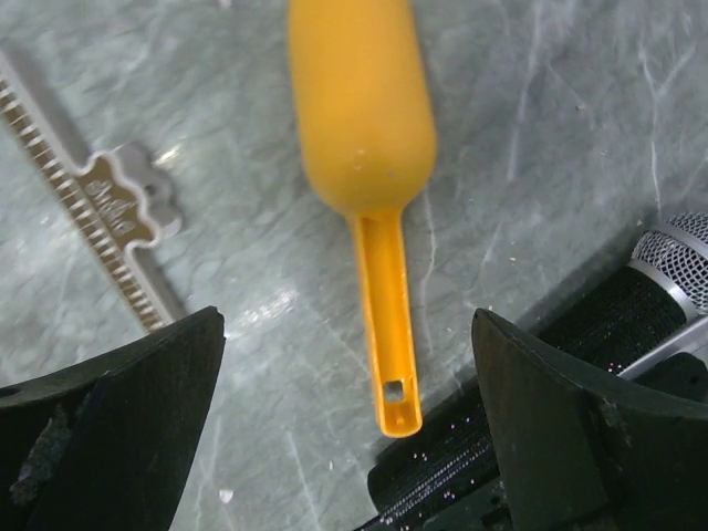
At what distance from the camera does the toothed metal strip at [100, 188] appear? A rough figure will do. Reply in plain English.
The estimated depth of the toothed metal strip at [100, 188] from the camera is 19 cm.
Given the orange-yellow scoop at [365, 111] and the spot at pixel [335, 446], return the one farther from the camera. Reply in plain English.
Ranking the orange-yellow scoop at [365, 111] and the spot at pixel [335, 446] by depth, the farther comes out as the spot at pixel [335, 446].
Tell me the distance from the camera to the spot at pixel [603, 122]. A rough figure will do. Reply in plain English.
Seen from the camera, the spot at pixel [603, 122] lies at a depth of 22 cm.
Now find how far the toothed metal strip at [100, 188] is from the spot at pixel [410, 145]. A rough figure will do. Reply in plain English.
The direct distance between the spot at pixel [410, 145] and the toothed metal strip at [100, 188] works out to 14 cm.
